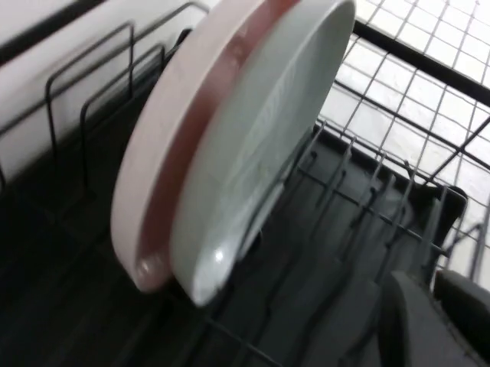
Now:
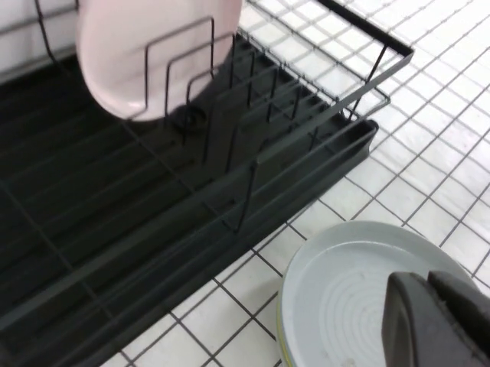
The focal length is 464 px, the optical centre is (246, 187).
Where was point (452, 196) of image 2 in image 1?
out of view
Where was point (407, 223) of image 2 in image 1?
out of view
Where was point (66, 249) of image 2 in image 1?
out of view
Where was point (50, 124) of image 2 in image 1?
[35, 296]
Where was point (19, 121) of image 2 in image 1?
out of view
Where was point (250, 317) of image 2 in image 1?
out of view
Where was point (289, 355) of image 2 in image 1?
out of view
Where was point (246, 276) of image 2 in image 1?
out of view
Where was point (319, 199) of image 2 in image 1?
hidden
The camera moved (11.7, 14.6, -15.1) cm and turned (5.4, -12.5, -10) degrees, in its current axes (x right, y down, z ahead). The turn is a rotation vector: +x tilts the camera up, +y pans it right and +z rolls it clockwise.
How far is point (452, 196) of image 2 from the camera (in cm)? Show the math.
Same point in image 1: out of view, so can't triangulate
Estimated depth ≈ 51.9 cm
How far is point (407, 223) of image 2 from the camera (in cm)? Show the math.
Same point in image 1: out of view, so can't triangulate
Estimated depth ≈ 48.3 cm
